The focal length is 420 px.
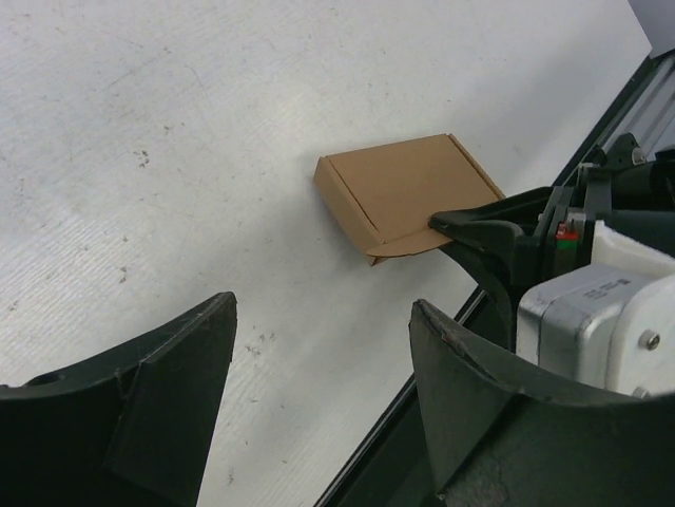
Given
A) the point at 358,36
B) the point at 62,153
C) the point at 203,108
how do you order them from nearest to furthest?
1. the point at 62,153
2. the point at 203,108
3. the point at 358,36

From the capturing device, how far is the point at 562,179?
45.8cm

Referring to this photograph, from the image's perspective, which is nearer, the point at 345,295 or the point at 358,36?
the point at 345,295

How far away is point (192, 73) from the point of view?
291mm

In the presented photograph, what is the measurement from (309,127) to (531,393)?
0.292m

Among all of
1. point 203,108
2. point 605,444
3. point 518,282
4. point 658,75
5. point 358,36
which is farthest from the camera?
point 658,75

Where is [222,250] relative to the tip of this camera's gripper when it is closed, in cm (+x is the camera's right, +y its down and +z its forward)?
(-7.4, -2.2, 14.0)

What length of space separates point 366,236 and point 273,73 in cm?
14.9

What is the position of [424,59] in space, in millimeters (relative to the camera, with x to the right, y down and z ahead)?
(83, -185, 385)

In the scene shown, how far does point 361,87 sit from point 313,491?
324 mm

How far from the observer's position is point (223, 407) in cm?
28.1

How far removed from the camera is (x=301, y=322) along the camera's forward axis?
311 mm

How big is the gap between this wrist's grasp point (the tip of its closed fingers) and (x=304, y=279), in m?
0.166

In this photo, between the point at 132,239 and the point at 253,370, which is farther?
the point at 253,370

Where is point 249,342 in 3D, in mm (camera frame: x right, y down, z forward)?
(-61, 59, 293)

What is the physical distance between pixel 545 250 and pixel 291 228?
0.184 m

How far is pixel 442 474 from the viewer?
101 mm

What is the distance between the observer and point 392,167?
12.52 inches

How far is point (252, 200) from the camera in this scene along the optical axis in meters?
0.302

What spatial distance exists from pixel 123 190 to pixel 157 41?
10.7 centimetres

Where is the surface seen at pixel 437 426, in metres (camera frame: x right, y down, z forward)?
(0.026, 0.043, 0.107)

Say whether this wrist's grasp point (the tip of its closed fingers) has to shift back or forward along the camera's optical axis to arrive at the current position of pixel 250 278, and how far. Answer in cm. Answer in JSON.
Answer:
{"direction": "forward", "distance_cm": 14.7}

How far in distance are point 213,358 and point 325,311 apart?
19.8 cm

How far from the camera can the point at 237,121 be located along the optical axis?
302 millimetres

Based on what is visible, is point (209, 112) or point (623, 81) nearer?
point (209, 112)

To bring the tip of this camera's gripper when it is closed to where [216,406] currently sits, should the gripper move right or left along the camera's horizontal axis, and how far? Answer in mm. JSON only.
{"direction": "left", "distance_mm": 32}

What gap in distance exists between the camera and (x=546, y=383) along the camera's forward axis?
7.4cm
